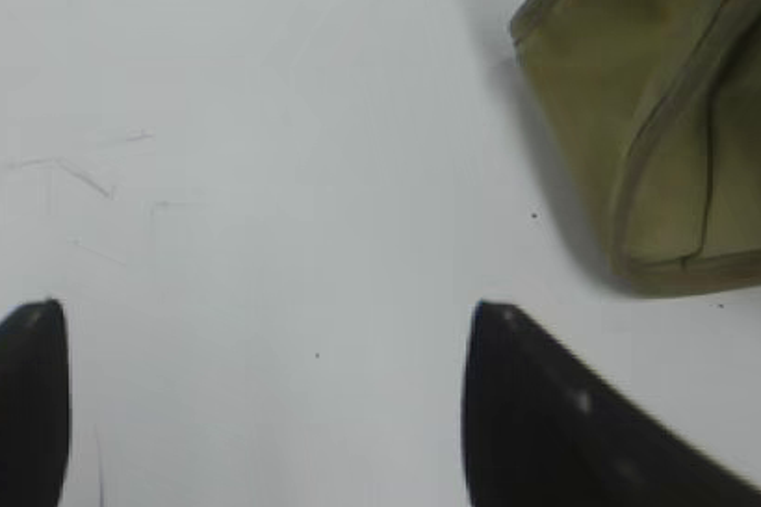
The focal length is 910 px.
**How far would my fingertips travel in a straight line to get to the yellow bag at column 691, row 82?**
8.1 inches

